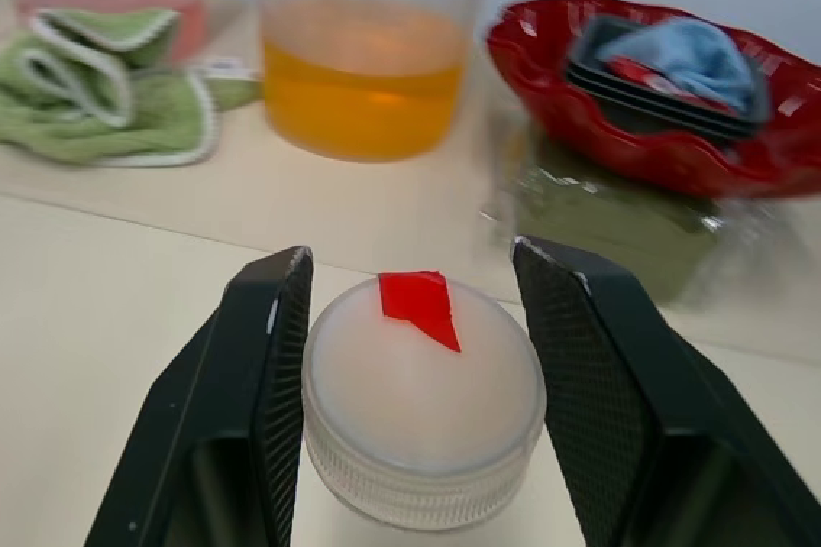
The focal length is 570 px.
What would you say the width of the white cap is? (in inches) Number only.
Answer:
1.3
